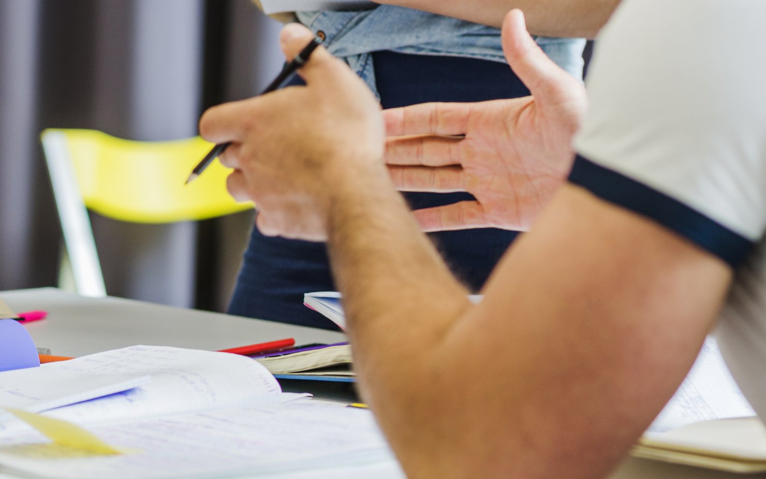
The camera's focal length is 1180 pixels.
Figure out the length of the yellow sticky note at column 66, row 432. Answer in inches. No need to be exact. Tell me briefly. Answer: My estimate is 3 inches.
quick check: the pencil or the yellow sticky note at column 66, row 432 closer to cam? Tell me briefly. Answer: The yellow sticky note is nearer the lens.
